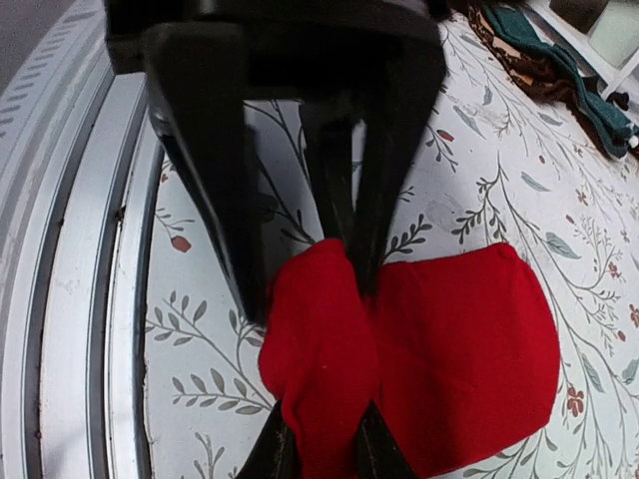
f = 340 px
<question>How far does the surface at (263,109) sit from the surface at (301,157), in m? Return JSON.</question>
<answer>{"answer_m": 0.038}</answer>
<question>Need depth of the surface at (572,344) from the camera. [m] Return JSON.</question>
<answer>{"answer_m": 0.136}</answer>
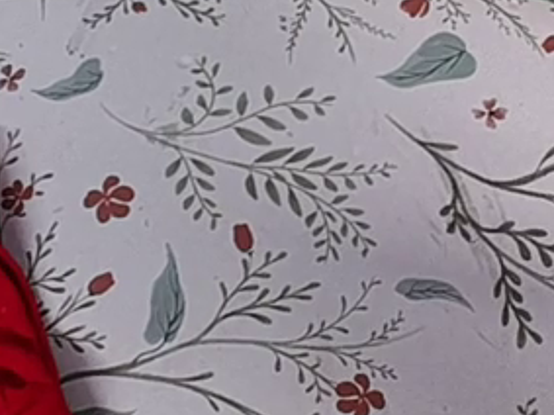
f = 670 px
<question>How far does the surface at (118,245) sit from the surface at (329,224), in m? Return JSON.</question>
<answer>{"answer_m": 0.070}</answer>
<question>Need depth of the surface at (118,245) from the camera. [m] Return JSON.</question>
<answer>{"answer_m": 0.217}</answer>
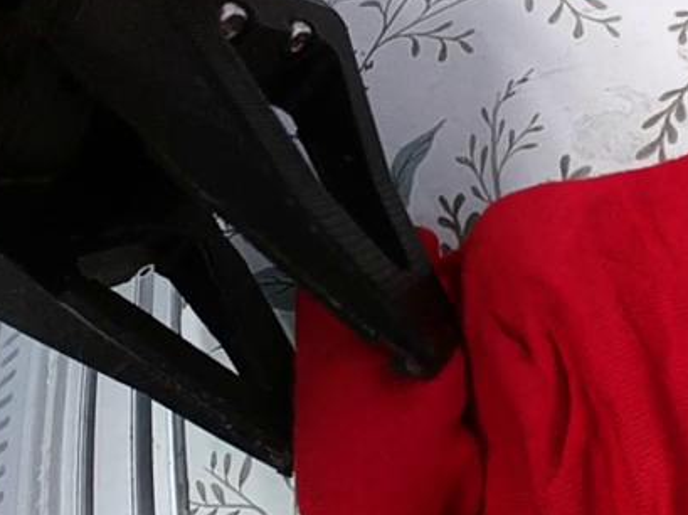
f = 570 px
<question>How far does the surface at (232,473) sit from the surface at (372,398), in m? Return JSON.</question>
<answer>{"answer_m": 0.060}</answer>
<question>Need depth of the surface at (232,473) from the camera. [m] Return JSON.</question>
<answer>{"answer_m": 0.131}</answer>
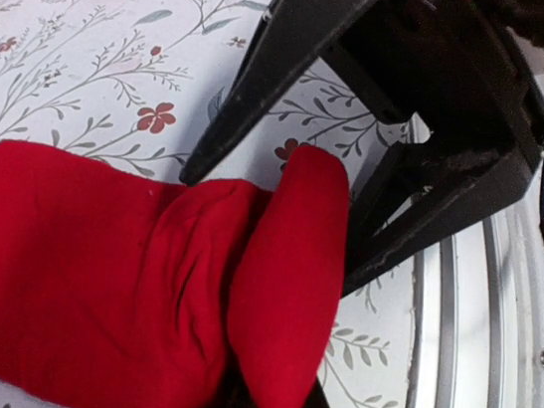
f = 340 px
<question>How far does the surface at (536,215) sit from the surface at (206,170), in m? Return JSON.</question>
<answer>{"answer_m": 0.188}</answer>
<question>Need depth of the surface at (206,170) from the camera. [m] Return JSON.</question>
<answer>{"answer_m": 0.085}</answer>
